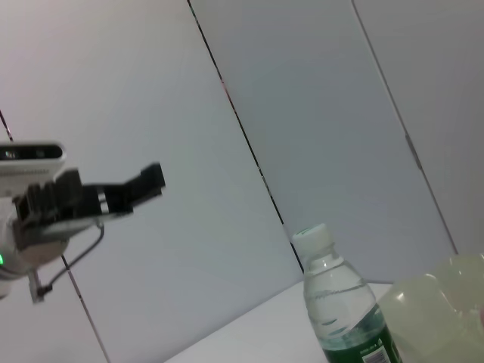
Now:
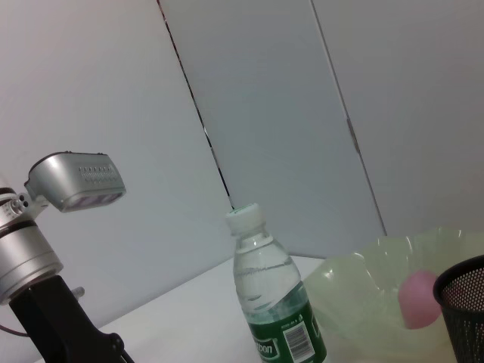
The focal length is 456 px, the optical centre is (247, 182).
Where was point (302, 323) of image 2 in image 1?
[382, 347]
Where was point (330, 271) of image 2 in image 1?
[400, 295]
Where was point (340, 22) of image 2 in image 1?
[392, 39]
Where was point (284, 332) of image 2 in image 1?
[364, 358]
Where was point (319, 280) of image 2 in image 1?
[392, 305]
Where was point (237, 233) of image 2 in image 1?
[305, 254]
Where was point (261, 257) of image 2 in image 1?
[332, 279]
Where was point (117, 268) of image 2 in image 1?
[177, 300]
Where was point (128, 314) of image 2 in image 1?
[191, 347]
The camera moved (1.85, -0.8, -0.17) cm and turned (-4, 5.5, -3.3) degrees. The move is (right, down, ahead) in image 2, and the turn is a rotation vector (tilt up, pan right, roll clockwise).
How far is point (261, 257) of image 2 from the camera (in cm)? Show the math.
In image 1: (332, 279)
Lens distortion: small
With the camera's turn undone = (332, 279) rotated by (4, -5.5, 3.3) degrees = (282, 249)
Shift in x = 282 - 261 = 21 px
Pixels from centre = 282 - 247 = 35 px
Depth = (focal length * move right - pixels from centre * move ahead) / shift = (456 * 1.85 - 35 * (-0.17)) / 21 = (843.6 - (-5.95)) / 21 = 849.55 / 21 = 40.5 cm
